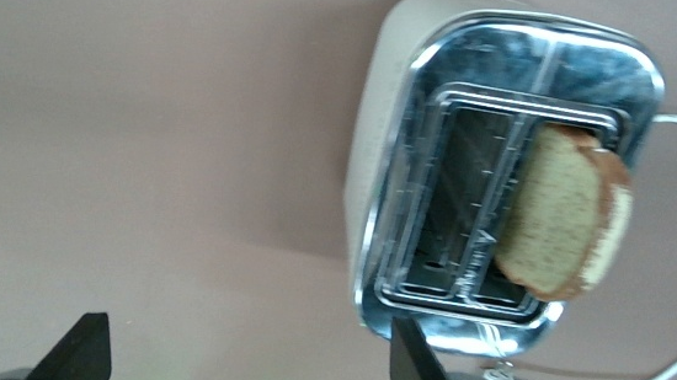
What's the camera's distance to the bread? (Unit: centimeters) A rough figure will do.
The bread is at a depth of 28 centimeters.
How long do you think the bread is? (Unit: centimeters) A rough figure will do.
Taking its longest dimension, the bread measures about 10 centimeters.
5 centimeters wide hole, the bread pass or not
(Y/N)
N.
